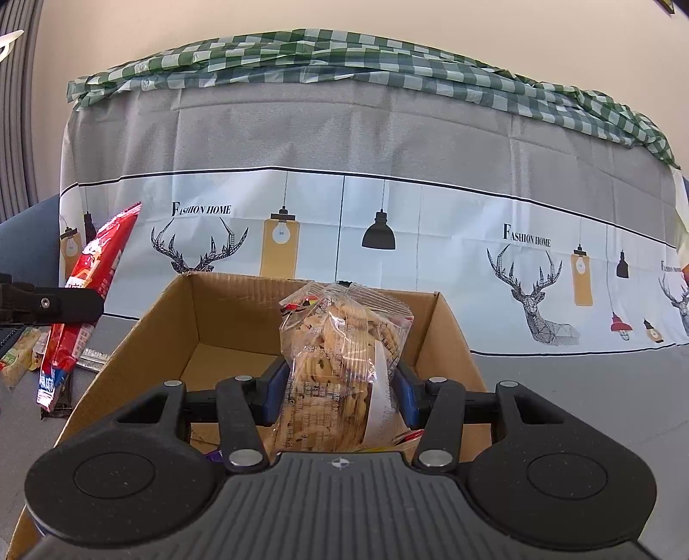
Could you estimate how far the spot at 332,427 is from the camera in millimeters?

107 mm

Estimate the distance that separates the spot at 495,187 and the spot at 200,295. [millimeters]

520 mm

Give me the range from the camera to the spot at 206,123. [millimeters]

484 mm

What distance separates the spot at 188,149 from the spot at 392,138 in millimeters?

362 mm

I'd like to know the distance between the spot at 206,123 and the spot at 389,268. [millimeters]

417 mm

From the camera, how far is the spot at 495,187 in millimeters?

528 mm

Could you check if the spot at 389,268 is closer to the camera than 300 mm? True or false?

false

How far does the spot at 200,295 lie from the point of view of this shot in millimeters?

327 mm

